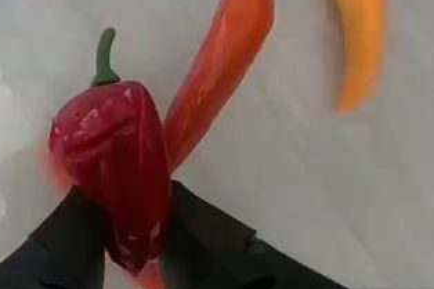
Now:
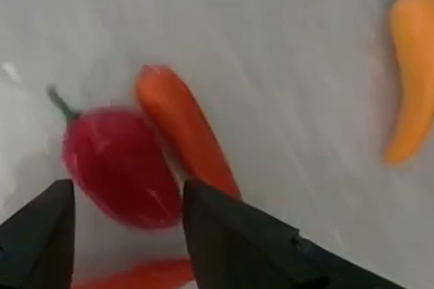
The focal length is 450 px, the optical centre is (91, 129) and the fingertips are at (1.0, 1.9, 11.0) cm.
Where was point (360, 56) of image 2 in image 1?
[305, 13]
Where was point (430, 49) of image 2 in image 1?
out of view
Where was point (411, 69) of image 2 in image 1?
[352, 19]
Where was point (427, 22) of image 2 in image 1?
out of view
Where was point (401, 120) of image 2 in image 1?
[348, 70]
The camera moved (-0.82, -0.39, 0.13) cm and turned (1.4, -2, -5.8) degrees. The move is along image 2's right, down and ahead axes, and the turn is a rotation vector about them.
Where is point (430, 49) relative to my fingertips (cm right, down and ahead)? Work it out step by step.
Match in image 1: out of view, so can't triangulate
Depth ≈ 12.8 cm
Right of the camera ≈ 9.8 cm
Down from the camera ≈ -2.3 cm
Offset = (right, down, depth) - fingertips = (9.8, -2.3, 12.8) - (1.0, 1.9, 11.0) = (8.8, -4.2, 1.8) cm
Would the fingertips close on that exact spot? no
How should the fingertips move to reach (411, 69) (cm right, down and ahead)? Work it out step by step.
Match in image 1: (352, 19)
Lens distortion: small
With the camera's turn undone = (352, 19) rotated by (-1.4, 2, 5.8) degrees = (382, 56)
Shift in x = 382 - 411 = -29 px
Pixels from centre = 382 - 91 = 291 px
Depth = (focal length * move right - pixels from centre * move ahead) / shift = (450 * (-0.82) - 291 * 0.13) / (-29) = (-369 - 37.83) / (-29) = -406.83 / (-29) = 14.0 cm
Right of the camera = (x - centre x) * depth / focal length = (411 - 91) * 14.0 / 450 = 10.0 cm
Down from the camera = (y - centre y) * depth / focal length = (69 - 129) * 14.0 / 450 = -1.9 cm
Offset = (right, down, depth) - fingertips = (10.0, -1.9, 14.0) - (1.0, 1.9, 11.0) = (9.0, -3.8, 3.0) cm
Would the fingertips close on that exact spot? no
